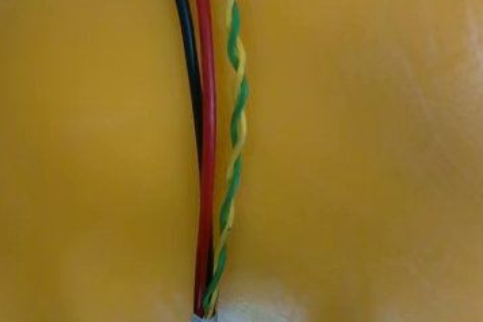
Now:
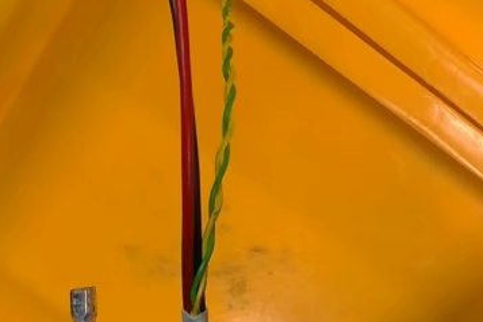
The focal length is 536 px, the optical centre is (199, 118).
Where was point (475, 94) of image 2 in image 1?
out of view
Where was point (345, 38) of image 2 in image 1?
out of view
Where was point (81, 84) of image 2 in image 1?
out of view
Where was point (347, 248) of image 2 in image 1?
out of view
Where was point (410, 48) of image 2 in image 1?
out of view
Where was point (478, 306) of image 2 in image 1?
out of view
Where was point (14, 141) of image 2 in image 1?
out of view
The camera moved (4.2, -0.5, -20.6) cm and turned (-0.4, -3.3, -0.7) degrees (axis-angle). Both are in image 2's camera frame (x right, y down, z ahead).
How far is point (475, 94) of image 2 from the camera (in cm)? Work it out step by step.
In image 1: out of view, so can't triangulate
Depth ≈ 20.2 cm
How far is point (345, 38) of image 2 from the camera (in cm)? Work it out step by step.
In image 1: out of view, so can't triangulate
Depth ≈ 20.0 cm
